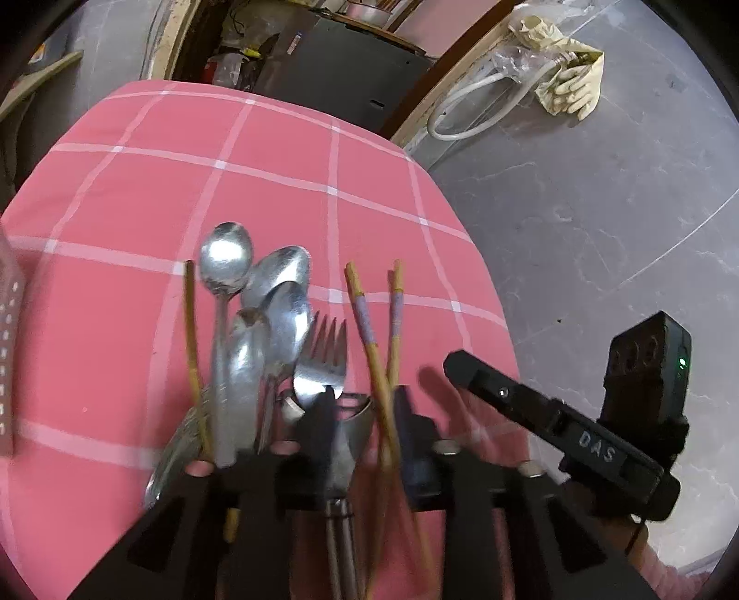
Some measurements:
(1) is the spot at <233, 311> further away than 100 millimetres from cam
Solution: Yes.
(2) Is the spot at <439, 465> less than 30 millimetres from the camera?
Solution: No.
(3) Is the spot at <175, 444> less than 200 millimetres out from the lens?
Solution: Yes.
(4) Which of these two is further from the camera: the spot at <391, 519>, the spot at <145, 320>?
Solution: The spot at <391, 519>.
(5) Please tell me the depth of the spot at <257, 219> as seen from the camera.
Solution: 178 millimetres.
(6) is the spot at <384, 294> further away than 480 millimetres from cam
Solution: No.
(7) Based on this photo, what's the distance between the spot at <233, 311> and the spot at <145, 320>?
Solution: 50 millimetres.
